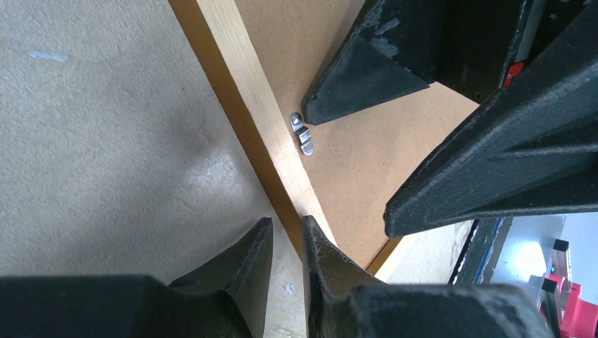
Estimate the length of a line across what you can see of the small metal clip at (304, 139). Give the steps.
Real span ≈ 2.3 cm
Endpoints: (294, 113), (311, 154)
Apparent span = √((311 - 294)² + (154 - 113)²) = 44 px
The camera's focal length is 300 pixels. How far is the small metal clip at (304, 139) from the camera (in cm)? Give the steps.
Depth = focal length × real span / apparent span = 300 × 2.3 / 44 = 15.7 cm
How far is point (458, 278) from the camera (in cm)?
35.9
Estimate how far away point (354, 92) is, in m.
0.153
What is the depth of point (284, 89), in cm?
14.4
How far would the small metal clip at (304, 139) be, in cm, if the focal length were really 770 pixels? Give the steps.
Depth = focal length × real span / apparent span = 770 × 2.3 / 44 = 40.2 cm
